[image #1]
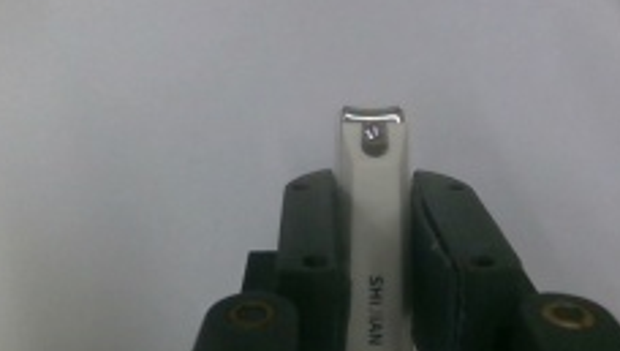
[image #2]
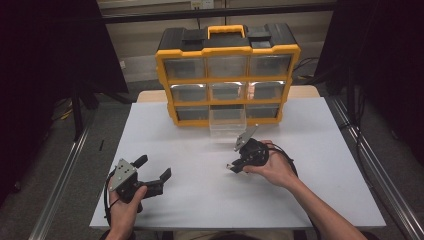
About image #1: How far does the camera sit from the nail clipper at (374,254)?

It's roughly 0.088 metres from the lens.

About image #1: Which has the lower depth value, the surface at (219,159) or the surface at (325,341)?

The surface at (325,341) is closer.

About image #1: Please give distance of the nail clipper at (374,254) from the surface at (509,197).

They're about 0.068 metres apart.

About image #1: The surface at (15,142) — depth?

The depth is 0.159 metres.

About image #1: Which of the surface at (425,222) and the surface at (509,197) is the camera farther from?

The surface at (509,197), by depth.

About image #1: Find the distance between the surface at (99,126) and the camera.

Looks like 0.159 metres.

